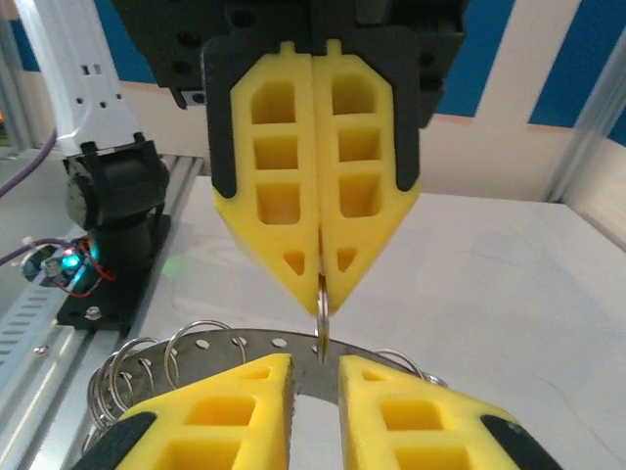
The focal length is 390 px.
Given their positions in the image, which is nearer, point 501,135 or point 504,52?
point 504,52

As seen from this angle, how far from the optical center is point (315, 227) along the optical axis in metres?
0.09

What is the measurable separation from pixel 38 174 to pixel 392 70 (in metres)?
0.67

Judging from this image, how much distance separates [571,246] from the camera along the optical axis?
61.5 centimetres

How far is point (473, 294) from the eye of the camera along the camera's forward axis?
1.580 ft

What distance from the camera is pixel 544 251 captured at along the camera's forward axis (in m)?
0.59

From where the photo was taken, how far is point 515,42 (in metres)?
0.63

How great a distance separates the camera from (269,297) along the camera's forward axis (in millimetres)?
432

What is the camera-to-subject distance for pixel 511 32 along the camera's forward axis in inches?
24.60

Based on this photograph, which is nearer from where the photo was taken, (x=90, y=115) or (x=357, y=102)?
(x=357, y=102)

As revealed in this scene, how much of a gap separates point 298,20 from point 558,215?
2.490 feet

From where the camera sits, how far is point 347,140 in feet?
0.31

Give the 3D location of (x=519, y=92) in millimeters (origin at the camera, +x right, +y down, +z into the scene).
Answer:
(374, -255, 683)

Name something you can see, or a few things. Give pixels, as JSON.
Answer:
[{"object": "keyring", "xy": [323, 320]}]

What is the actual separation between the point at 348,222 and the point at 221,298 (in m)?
0.35

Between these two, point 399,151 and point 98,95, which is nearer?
point 399,151

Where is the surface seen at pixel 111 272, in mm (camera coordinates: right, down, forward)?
(-214, 40, 409)
